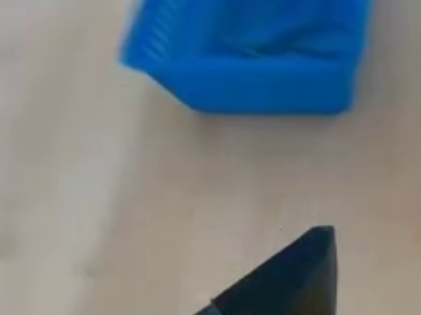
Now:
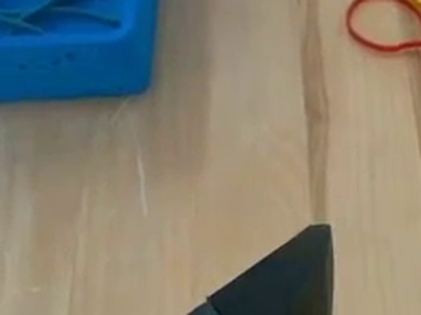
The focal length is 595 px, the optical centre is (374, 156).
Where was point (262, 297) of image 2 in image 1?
on the gripper
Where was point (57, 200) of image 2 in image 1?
[273, 193]
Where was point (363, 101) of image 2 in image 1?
out of view
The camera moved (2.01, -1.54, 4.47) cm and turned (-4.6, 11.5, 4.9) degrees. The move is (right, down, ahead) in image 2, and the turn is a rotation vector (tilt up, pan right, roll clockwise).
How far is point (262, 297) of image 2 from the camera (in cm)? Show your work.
Match in image 1: it moves with the camera, so can't triangulate
Depth by eye ≈ 7.5 cm
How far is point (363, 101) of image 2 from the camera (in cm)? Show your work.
Match in image 1: out of view, so can't triangulate
Depth by eye ≈ 26.2 cm
